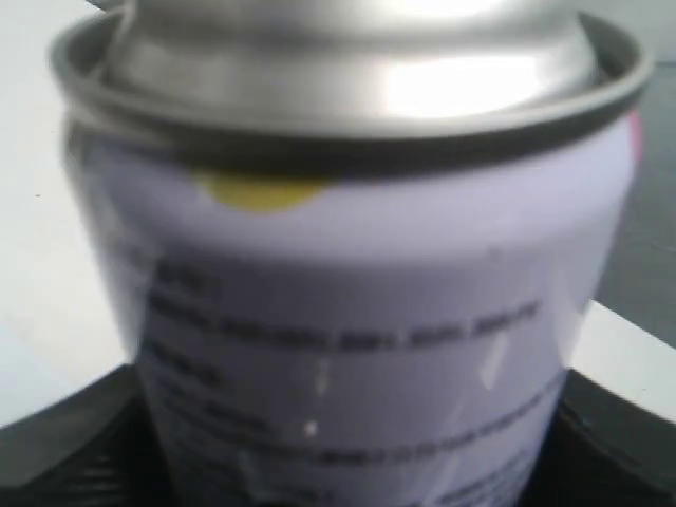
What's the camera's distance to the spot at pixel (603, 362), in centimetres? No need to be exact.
I'd say 39 cm.
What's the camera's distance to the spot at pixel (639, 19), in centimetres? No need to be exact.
I'd say 51 cm.
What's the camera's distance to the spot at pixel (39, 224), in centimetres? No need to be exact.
I'd say 36 cm.
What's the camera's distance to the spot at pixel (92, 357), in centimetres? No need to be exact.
I'd say 31 cm.
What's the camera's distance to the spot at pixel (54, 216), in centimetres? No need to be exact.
I'd say 37 cm.
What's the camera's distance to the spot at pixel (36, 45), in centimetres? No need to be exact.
I'd say 50 cm.
